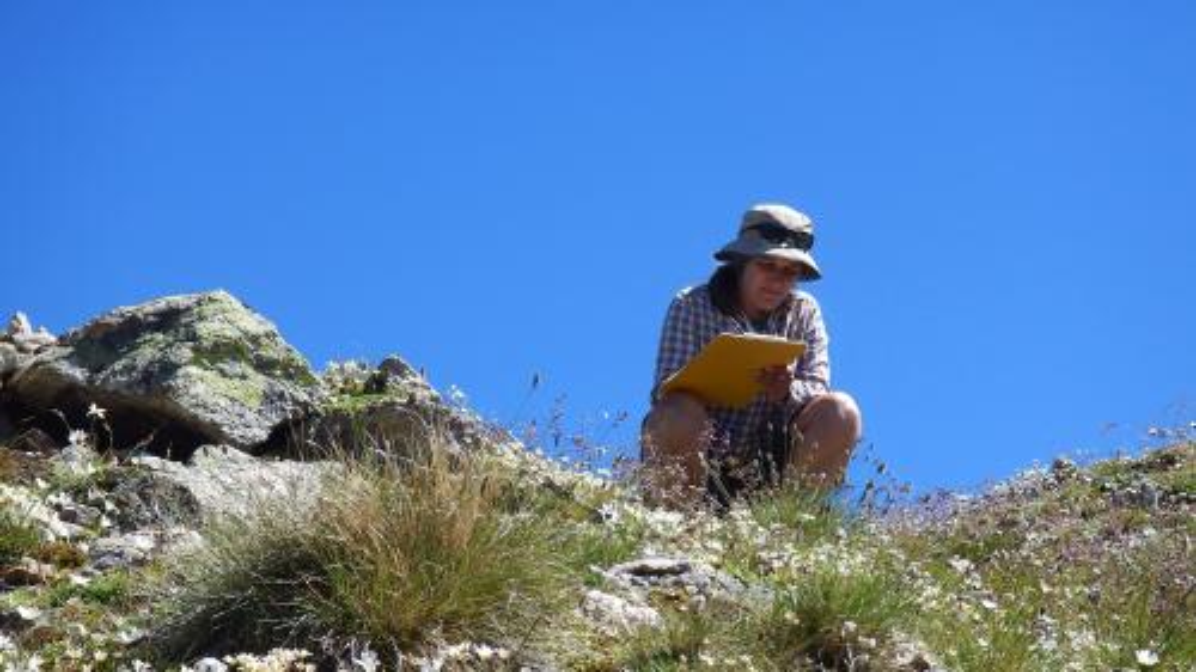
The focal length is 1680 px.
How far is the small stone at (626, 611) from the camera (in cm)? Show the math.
Opposite edges: (581, 601), (659, 624)
Real size: about 27.2 cm
Size in the image = sqrt((659 - 581)^2 + (624 - 601)^2) = 81 px
Depth = focal length * real size / size in the image = 1680 * 27.2 / 81 = 564.1 cm
